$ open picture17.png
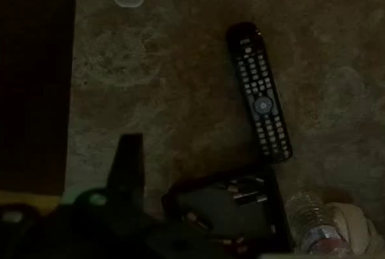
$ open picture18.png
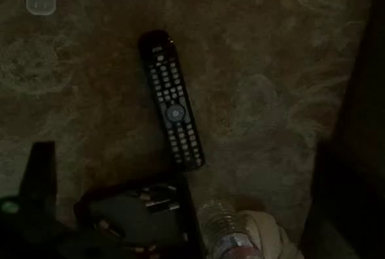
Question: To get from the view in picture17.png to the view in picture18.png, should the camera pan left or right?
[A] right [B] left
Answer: A

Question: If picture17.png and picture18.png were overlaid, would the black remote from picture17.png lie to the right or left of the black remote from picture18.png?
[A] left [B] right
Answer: B

